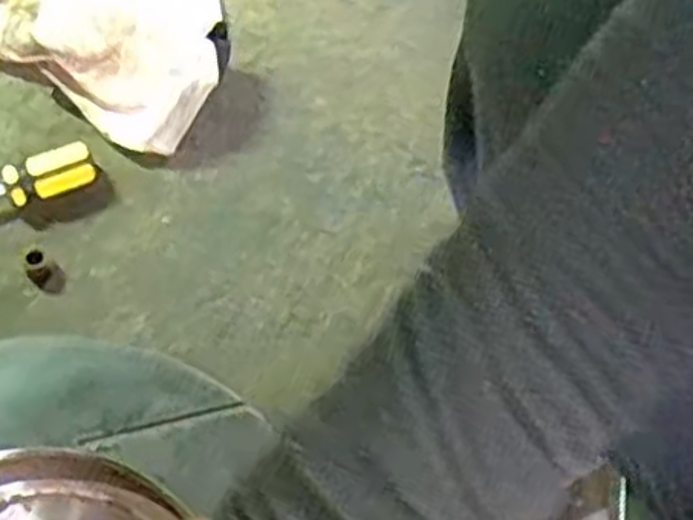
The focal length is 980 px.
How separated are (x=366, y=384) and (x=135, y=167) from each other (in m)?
0.287

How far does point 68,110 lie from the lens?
504 millimetres

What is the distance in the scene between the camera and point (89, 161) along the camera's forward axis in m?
0.477

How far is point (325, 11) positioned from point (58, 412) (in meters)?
0.266

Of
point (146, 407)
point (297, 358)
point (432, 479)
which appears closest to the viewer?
point (432, 479)

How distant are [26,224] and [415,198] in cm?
19.6

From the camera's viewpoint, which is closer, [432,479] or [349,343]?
[432,479]

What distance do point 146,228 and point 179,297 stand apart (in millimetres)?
42

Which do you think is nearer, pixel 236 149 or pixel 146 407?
pixel 146 407

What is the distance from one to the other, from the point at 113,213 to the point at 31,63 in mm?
95

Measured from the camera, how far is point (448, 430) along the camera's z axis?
0.751ft

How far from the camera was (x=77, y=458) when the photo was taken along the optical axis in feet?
1.295

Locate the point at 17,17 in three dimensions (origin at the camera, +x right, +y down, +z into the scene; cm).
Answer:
(-16.9, -12.5, 49.5)

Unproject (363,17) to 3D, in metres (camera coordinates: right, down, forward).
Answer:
(0.009, -0.135, 0.546)

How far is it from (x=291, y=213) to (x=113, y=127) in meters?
0.103

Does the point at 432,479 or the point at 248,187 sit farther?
the point at 248,187

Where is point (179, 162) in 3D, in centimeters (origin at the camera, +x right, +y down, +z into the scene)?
(-8.4, -4.9, 49.2)

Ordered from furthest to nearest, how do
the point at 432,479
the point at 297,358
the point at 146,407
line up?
the point at 297,358 → the point at 146,407 → the point at 432,479

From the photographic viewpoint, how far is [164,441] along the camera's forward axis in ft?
1.317

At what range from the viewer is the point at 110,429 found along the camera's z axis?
39.9 centimetres

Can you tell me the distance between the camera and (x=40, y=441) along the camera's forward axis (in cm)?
39.3

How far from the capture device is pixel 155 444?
401mm

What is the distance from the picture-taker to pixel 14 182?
46.6 centimetres
